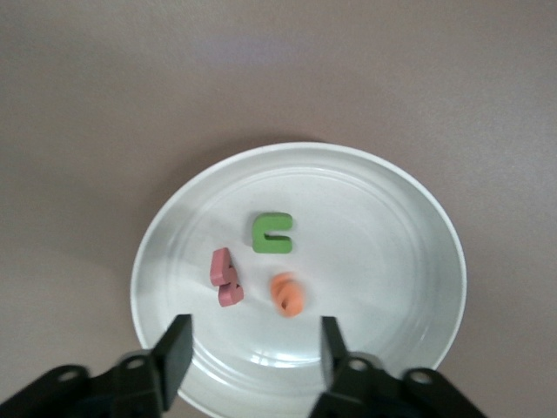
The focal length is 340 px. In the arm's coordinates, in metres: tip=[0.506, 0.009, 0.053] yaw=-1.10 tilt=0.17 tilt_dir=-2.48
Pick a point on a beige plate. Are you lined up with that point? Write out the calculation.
Beige plate: at (409, 261)
Spot straight below the gripper: (260, 278)
Offset right in the image ≈ 0.094 m
Offset up in the image ≈ 0.011 m
Image right, in the arm's axes = (cos(yaw), sin(yaw)) = (cos(-1.10), sin(-1.10)) = (0.454, -0.891)
Image up, in the arm's axes = (-sin(yaw), cos(yaw)) = (0.891, 0.454)
Move = offset right · image right + offset up · image up = 0.094 · (0.454, -0.891) + 0.011 · (0.891, 0.454) = (0.052, -0.079) m
Goal = tip + move = (0.506, 0.009) + (0.052, -0.079) = (0.558, -0.070) m
Length of the move = √(0.052² + (-0.079)²) = 0.095 m
Lined up (within 0.02 m)? 0.095 ≥ 0.02, so no
